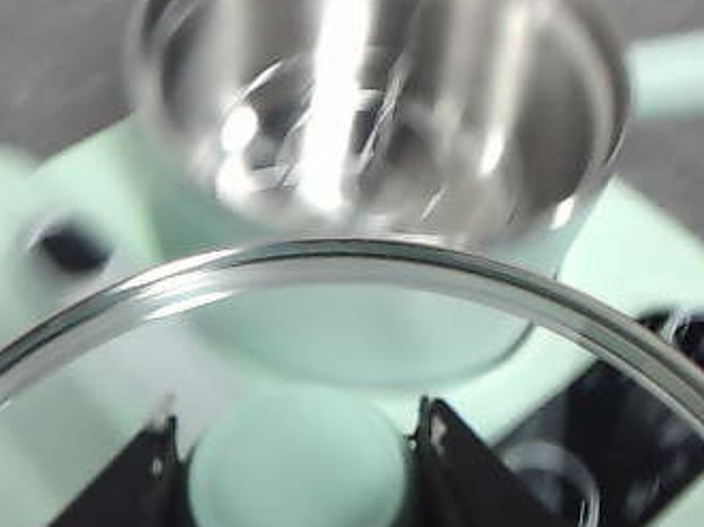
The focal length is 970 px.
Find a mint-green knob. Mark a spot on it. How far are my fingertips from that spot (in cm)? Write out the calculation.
Where the fingertips would meet: at (307, 441), depth ≈ 12.3 cm
Mint-green knob: at (299, 510), depth ≈ 11.2 cm
Ahead = object depth − fingertip depth = 11.2 − 12.3 = -1.1 cm
Right of the fingertips ≈ -0.1 cm
Down from the fingertips ≈ 0.5 cm
Total distance = √(ahead² + right² + down²) = √((-1.1)² + (-0.1)² + 0.5²) = 1.2 cm
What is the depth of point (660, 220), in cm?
37.6
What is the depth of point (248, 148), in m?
0.36
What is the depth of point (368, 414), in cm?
12.3
